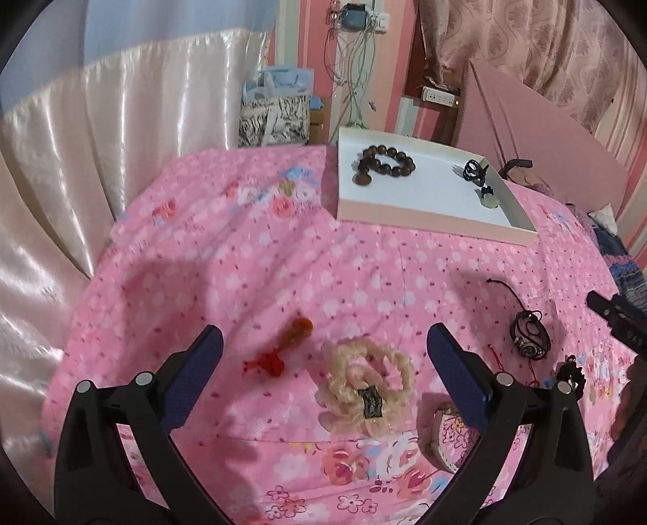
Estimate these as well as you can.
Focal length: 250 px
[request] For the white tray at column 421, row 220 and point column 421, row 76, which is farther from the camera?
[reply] Point column 421, row 76.
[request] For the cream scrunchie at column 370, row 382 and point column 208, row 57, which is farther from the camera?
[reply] Point column 208, row 57.
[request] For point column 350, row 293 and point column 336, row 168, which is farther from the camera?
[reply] Point column 336, row 168.
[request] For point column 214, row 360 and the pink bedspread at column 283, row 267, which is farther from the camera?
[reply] The pink bedspread at column 283, row 267.
